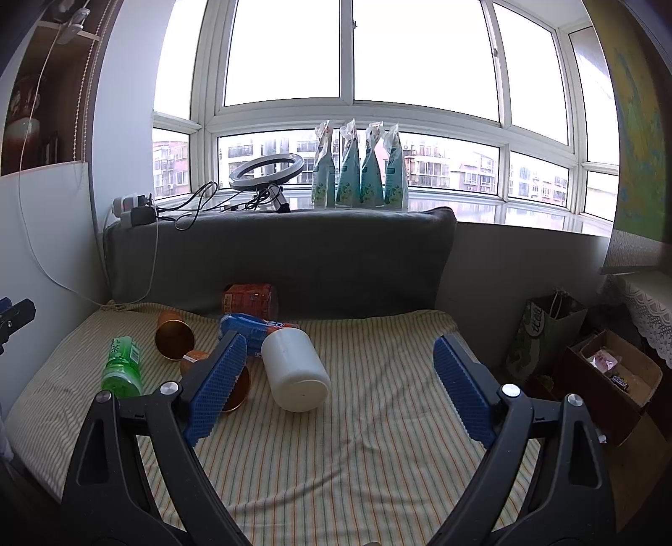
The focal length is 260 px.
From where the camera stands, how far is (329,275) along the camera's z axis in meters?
0.501

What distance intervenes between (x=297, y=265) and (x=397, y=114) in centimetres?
99.8

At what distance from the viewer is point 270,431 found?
9.76 inches

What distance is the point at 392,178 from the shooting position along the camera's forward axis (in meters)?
0.618

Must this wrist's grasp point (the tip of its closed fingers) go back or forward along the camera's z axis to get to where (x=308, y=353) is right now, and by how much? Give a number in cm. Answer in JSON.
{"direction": "forward", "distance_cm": 16.8}

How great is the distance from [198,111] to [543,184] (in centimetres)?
200.9

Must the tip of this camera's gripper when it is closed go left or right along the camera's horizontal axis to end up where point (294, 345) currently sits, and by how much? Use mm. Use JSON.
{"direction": "left", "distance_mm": 54}

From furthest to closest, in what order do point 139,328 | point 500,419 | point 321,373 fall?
point 139,328, point 321,373, point 500,419

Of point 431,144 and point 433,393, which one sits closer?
point 433,393

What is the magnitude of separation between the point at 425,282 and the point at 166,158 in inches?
43.89

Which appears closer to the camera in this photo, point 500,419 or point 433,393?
point 500,419

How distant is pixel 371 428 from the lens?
0.253 meters

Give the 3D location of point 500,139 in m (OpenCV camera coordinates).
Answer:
(0.890, -0.690, 1.085)

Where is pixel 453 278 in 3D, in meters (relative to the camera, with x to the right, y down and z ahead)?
(0.250, 0.027, 0.519)

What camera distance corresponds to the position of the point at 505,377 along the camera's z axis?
59.0 centimetres

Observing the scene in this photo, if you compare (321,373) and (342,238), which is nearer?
(321,373)

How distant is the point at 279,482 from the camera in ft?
0.600

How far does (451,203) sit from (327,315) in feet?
3.067

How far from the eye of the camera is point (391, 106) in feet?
3.513

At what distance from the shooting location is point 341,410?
28.1 cm

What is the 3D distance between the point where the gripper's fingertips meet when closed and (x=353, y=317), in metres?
0.409

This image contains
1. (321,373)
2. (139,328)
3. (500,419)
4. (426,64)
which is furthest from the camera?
(426,64)

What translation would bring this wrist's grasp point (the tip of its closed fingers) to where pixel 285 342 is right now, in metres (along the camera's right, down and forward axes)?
(-0.066, 0.059, 0.180)

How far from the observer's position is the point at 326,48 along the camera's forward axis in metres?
0.954

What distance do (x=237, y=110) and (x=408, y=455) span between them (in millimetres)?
1381

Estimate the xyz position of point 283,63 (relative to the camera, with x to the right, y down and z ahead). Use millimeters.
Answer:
(-268, -1004, 978)

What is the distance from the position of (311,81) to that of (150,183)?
86.7 centimetres
